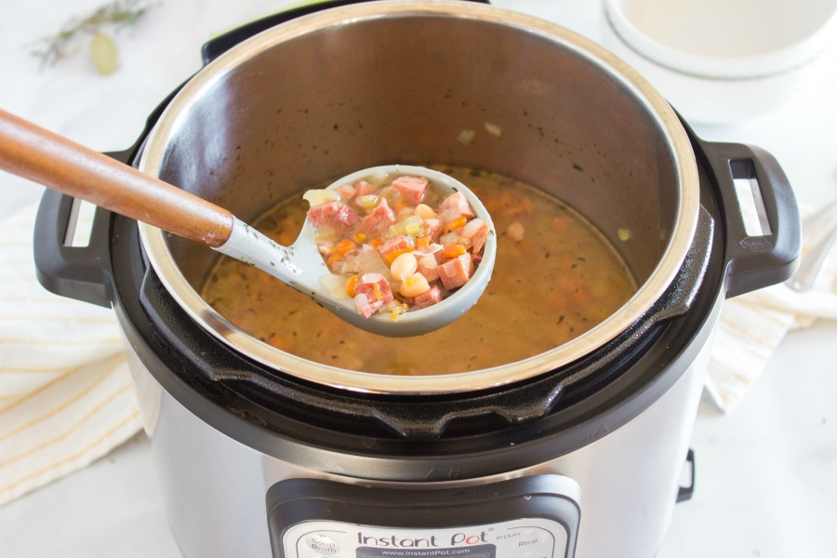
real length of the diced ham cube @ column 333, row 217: 1 inch
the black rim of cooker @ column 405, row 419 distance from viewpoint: 21 inches
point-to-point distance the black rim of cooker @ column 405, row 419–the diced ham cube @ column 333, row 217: 6 inches
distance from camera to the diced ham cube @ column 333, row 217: 26 inches
